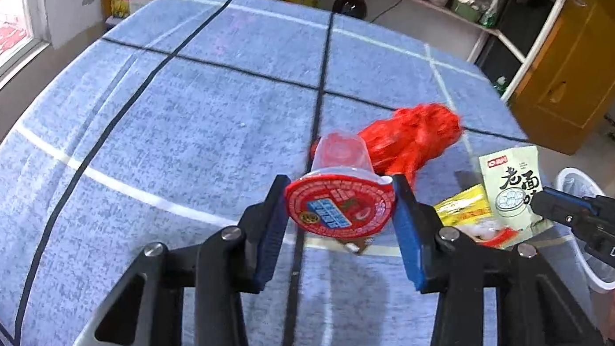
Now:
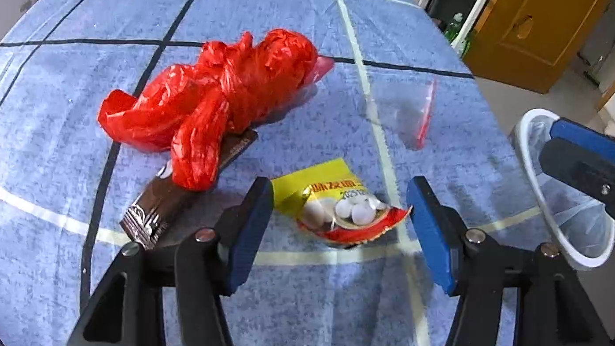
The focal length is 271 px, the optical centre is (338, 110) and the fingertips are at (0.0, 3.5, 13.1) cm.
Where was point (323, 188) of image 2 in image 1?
[463, 215]
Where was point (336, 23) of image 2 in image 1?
[439, 93]
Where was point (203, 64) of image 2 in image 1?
[404, 123]
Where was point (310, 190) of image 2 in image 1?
[456, 216]
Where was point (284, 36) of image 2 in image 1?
[443, 110]
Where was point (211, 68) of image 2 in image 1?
[409, 127]
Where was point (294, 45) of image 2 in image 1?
[452, 118]
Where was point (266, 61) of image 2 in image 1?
[438, 127]
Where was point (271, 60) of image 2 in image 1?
[443, 127]
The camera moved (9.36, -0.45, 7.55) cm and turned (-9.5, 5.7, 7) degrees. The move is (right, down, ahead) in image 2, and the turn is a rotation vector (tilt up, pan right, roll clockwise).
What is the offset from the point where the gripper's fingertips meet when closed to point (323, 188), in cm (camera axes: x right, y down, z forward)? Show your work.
Match in image 1: (463, 215)
Lens distortion: too large to triangulate
Depth by eye ≈ 11.7 cm
Right of the camera = (x - centre x) · depth / focal length = (323 - 338) · 11.7 / 271 = -0.6 cm
Down from the camera = (y - centre y) · depth / focal length = (188 - 110) · 11.7 / 271 = 3.4 cm
Offset = (right, down, depth) - fingertips = (-0.6, 3.4, 11.7) - (0.0, 3.5, 13.1) = (-0.6, -0.1, -1.4) cm
Between the fingers? yes
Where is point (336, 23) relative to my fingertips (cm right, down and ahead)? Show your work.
Match in image 1: (439, 93)
Lens distortion: too large to triangulate
Depth by eye ≈ 26.6 cm
Right of the camera ≈ -0.2 cm
Down from the camera ≈ -8.9 cm
Offset = (right, down, depth) - fingertips = (-0.2, -8.9, 26.6) - (0.0, 3.5, 13.1) = (-0.2, -12.4, 13.5) cm
Between the fingers? no
